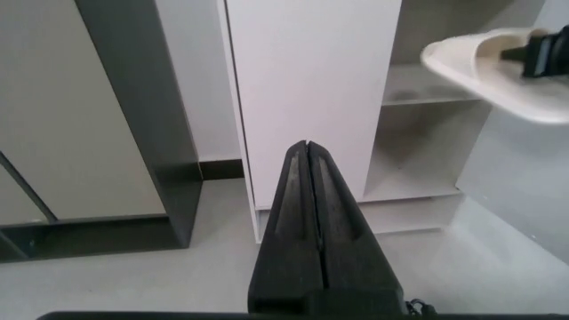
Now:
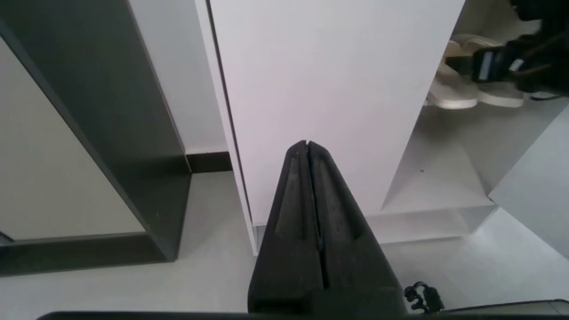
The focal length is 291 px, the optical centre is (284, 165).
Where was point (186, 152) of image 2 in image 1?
[199, 159]
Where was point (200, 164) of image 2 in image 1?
[210, 172]
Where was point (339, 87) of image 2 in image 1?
[318, 84]
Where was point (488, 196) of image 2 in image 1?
[455, 185]
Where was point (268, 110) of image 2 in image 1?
[267, 102]
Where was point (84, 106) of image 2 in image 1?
[133, 100]
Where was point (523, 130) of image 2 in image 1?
[473, 126]
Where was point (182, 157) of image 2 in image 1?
[196, 164]
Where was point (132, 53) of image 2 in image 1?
[164, 72]
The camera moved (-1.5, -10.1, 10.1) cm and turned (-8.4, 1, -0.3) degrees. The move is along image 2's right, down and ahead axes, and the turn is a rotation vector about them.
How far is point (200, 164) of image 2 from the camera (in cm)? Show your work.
In image 1: (210, 172)
Lens distortion: small
Without the rotation = (210, 172) rotated by (8.4, -1, 0.3) degrees = (204, 129)
Shift in y = 129 - 164 = -35 px
Pixels from centre = 129 - 165 = -36 px
Depth = (focal length * move down - pixels from centre * move ahead) / shift = (291 * (-10.1) - (-36) * 10.1) / (-35) = (-2939.1 - (-363.6)) / (-35) = -2575.5 / (-35) = 73.6 cm
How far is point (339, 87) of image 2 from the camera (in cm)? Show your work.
In image 1: (318, 84)
Lens distortion: small
Without the rotation = (318, 84) rotated by (8.4, -1, 0.3) degrees = (315, 36)
Shift in y = 36 - 87 = -51 px
Pixels from centre = 36 - 165 = -129 px
Depth = (focal length * move down - pixels from centre * move ahead) / shift = (291 * (-10.1) - (-129) * 10.1) / (-51) = (-2939.1 - (-1302.9)) / (-51) = -1636.2 / (-51) = 32.1 cm
